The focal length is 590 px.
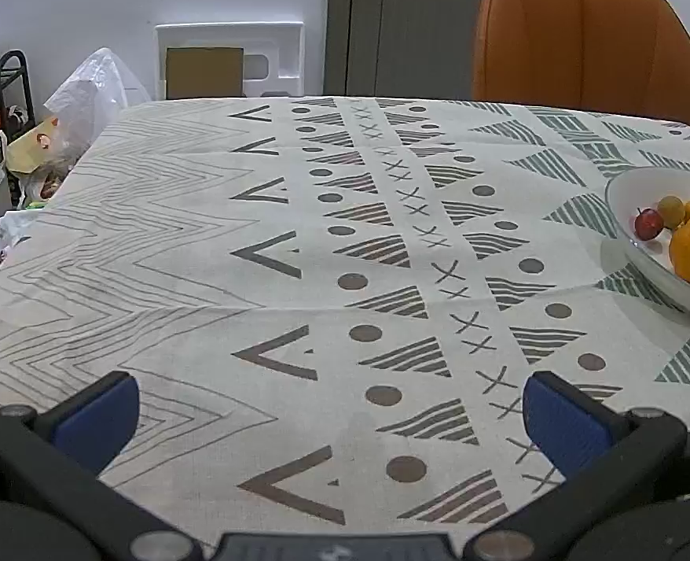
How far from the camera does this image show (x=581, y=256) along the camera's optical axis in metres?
0.398

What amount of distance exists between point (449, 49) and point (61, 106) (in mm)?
1224

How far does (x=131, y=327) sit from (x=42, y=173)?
1583mm

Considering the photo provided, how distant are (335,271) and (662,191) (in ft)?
0.961

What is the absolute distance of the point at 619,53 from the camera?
2.878 ft

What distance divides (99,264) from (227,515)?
201 millimetres

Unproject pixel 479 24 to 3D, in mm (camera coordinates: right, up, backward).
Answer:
(200, 371, -782)

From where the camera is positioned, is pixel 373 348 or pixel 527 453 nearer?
pixel 527 453

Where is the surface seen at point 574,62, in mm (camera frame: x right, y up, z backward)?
(389, 359, -879)

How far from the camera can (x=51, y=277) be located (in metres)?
0.343

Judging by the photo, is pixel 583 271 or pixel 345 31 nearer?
pixel 583 271

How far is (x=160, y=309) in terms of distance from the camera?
12.88 inches

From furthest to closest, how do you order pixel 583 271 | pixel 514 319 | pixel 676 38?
pixel 676 38 → pixel 583 271 → pixel 514 319

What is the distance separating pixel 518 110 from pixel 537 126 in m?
0.058

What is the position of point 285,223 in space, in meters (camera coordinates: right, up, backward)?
(-0.041, 0.040, -0.404)

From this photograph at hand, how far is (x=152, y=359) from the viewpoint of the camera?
0.974 ft

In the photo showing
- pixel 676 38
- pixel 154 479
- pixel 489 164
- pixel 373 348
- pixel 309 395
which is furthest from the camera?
pixel 676 38

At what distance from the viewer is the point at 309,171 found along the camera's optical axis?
475mm

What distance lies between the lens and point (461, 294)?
363mm

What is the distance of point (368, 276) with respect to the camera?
0.371 m

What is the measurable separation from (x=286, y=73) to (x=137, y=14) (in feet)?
1.684

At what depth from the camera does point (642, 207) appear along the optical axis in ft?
1.405

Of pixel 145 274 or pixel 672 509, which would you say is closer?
pixel 672 509
